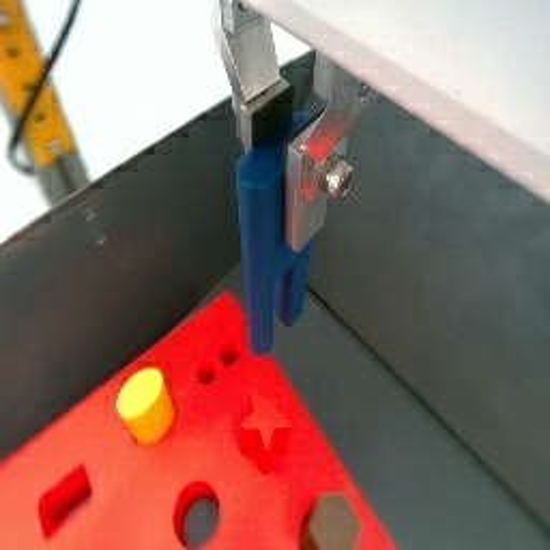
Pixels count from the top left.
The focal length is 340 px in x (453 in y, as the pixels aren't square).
(1) What's the overall length of the yellow cylinder at (145, 404)? No need to be exact.
Solution: Measured along its longest side, the yellow cylinder at (145, 404) is about 5 cm.
